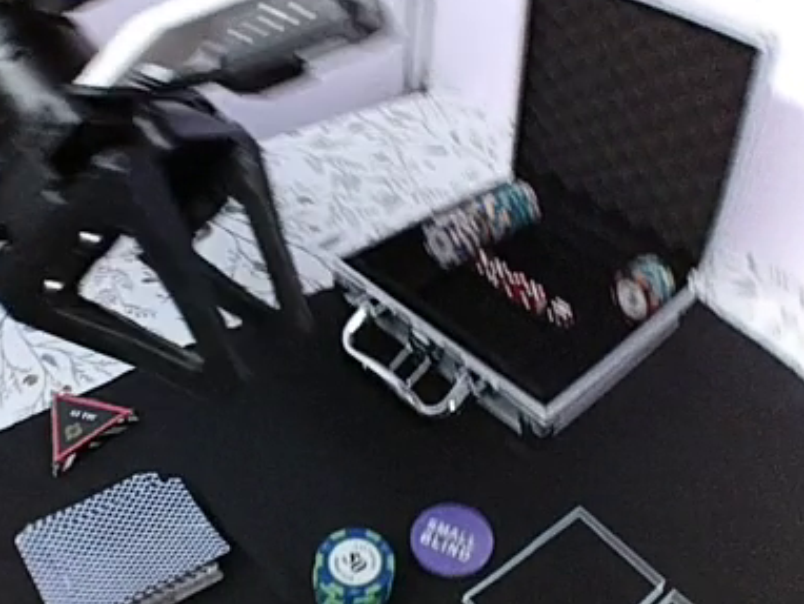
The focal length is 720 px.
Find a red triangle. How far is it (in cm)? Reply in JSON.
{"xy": [83, 421], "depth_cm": 43.6}
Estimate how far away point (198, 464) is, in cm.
42.8
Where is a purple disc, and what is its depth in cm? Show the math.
Pixel: (451, 537)
Edges: (411, 539), (493, 539)
Size in the image = 493 − 411 = 82 px
True size ≈ 4.7 cm
Depth = focal length × true size / size in the image = 720 × 4.7 / 82 = 41.3 cm
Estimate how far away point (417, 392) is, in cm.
47.4
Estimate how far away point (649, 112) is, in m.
0.487
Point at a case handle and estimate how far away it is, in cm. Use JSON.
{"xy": [461, 390], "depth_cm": 45.5}
